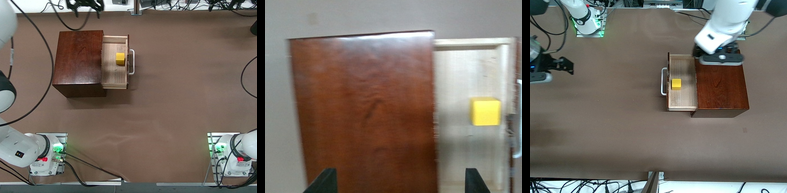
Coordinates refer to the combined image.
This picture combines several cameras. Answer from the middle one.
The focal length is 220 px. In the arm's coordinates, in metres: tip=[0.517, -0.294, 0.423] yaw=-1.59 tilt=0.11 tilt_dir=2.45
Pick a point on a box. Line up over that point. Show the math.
Box: at (363, 125)
Going straight down, the gripper lands at: (418, 106)
Error right in the picture: about -0.101 m
Error up in the picture: about -0.035 m
Picture right, in the arm's axes = (cos(yaw), sin(yaw)) = (cos(-1.59), sin(-1.59)) = (-0.019, -1.000)
Picture up, in the arm's axes = (-sin(yaw), cos(yaw)) = (1.000, -0.019)
Move = error right * picture right + error up * picture up = -0.101 * (-0.019, -1.000) + (-0.035) * (1.000, -0.019) = (-0.033, 0.102) m
New position = tip + move = (0.517, -0.294) + (-0.033, 0.102) = (0.484, -0.192) m
Distance to move = sqrt((-0.033)^2 + 0.102^2) = 0.107 m
Lined up already (within 0.02 m)? 0.107 >= 0.02, so no
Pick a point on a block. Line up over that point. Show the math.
Block: at (486, 111)
Going straight down, the gripper lands at: (418, 106)
Error right in the picture: about 0.127 m
Error up in the picture: about -0.023 m
Picture right, in the arm's axes = (cos(yaw), sin(yaw)) = (cos(-1.59), sin(-1.59)) = (-0.019, -1.000)
Picture up, in the arm's axes = (-sin(yaw), cos(yaw)) = (1.000, -0.019)
Move = error right * picture right + error up * picture up = 0.127 * (-0.019, -1.000) + (-0.023) * (1.000, -0.019) = (-0.025, -0.127) m
New position = tip + move = (0.517, -0.294) + (-0.025, -0.127) = (0.492, -0.421) m
Distance to move = sqrt((-0.025)^2 + (-0.127)^2) = 0.129 m
Lined up already (within 0.02 m)? 0.129 >= 0.02, so no
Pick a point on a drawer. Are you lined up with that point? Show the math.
Drawer: at (471, 68)
Going straight down, the gripper lands at: (418, 106)
Error right in the picture: about 0.105 m
Error up in the picture: about 0.058 m
Picture right, in the arm's axes = (cos(yaw), sin(yaw)) = (cos(-1.59), sin(-1.59)) = (-0.019, -1.000)
Picture up, in the arm's axes = (-sin(yaw), cos(yaw)) = (1.000, -0.019)
Move = error right * picture right + error up * picture up = 0.105 * (-0.019, -1.000) + 0.058 * (1.000, -0.019) = (0.056, -0.106) m
New position = tip + move = (0.517, -0.294) + (0.056, -0.106) = (0.573, -0.400) m
Distance to move = sqrt(0.056^2 + (-0.106)^2) = 0.120 m
Lined up (within 0.02 m)? 0.120 >= 0.02, so no
